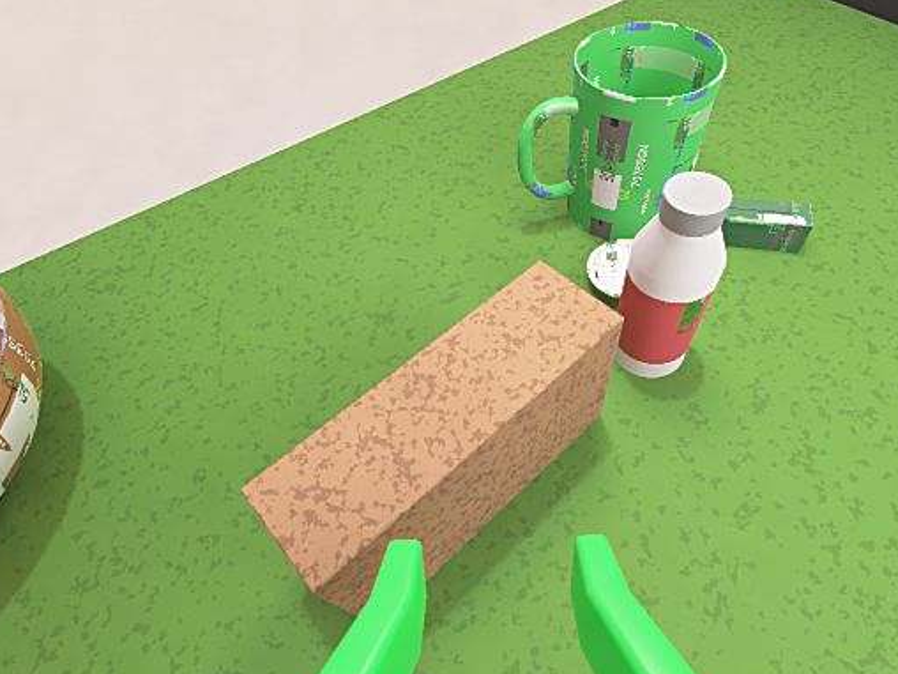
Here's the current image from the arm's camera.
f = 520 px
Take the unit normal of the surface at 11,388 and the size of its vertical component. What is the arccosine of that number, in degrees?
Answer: 84
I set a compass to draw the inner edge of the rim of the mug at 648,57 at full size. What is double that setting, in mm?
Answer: 89
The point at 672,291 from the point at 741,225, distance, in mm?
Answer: 149
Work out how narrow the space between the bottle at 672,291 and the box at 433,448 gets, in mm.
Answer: 36
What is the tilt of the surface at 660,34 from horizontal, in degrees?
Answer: 90
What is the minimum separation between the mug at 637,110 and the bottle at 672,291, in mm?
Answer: 70
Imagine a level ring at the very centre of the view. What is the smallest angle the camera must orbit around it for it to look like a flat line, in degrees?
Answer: 52
